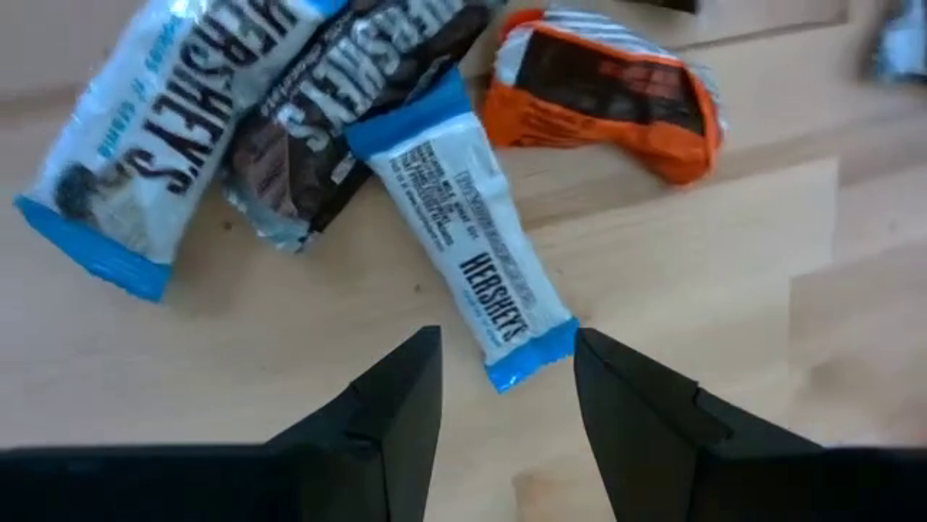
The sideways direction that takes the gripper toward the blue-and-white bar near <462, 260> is left.
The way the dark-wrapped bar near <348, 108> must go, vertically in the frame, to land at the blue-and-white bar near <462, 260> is down.
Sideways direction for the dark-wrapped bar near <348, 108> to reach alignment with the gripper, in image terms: right.
